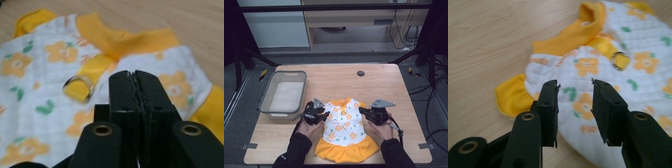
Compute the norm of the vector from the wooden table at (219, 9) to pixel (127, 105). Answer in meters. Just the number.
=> 0.236
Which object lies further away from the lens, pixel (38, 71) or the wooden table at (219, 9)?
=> wooden table at (219, 9)
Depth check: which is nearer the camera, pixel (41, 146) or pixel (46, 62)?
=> pixel (41, 146)
